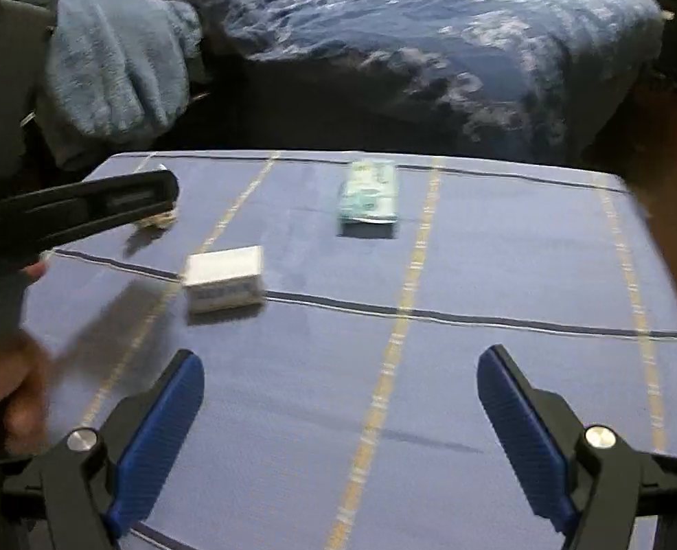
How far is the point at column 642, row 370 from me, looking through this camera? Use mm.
I'd say 196 millimetres.
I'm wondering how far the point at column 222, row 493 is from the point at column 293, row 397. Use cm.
About 6.4 centimetres apart.
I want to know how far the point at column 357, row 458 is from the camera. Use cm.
Roughly 18.9 centimetres.
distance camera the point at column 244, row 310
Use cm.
26.4 centimetres or so.
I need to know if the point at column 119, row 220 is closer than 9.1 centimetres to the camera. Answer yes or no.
no
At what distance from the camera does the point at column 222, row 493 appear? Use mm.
180 millimetres from the camera.
